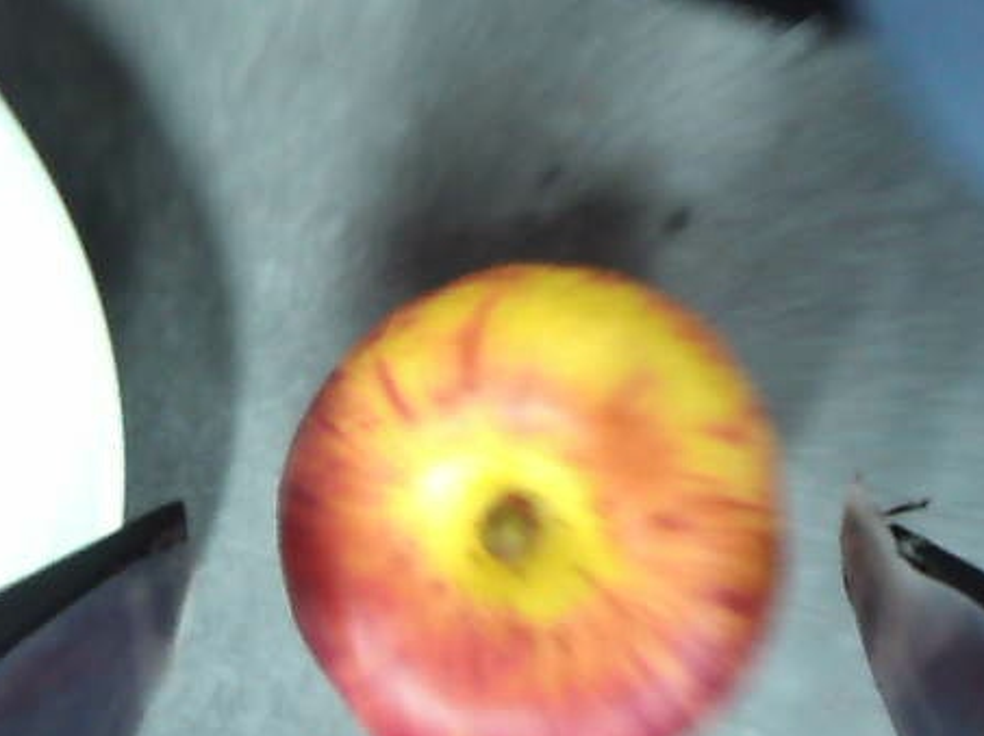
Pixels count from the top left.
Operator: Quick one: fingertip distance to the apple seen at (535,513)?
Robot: 0.5 in
